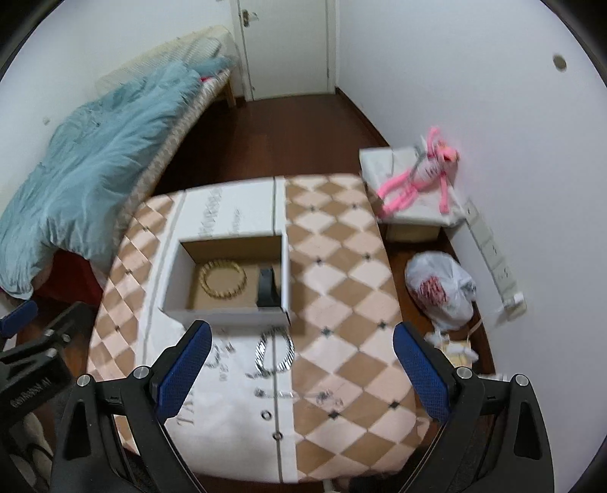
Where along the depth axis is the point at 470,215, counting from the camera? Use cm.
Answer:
66.5 cm
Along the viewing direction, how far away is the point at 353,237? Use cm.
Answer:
41.2 cm
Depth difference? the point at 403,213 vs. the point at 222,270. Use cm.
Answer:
38.0 cm
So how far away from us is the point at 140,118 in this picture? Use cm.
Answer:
62.0 cm
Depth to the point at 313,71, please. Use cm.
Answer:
178.2 cm
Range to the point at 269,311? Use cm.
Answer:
27.3 cm
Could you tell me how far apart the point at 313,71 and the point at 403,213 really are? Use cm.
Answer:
200.3 cm
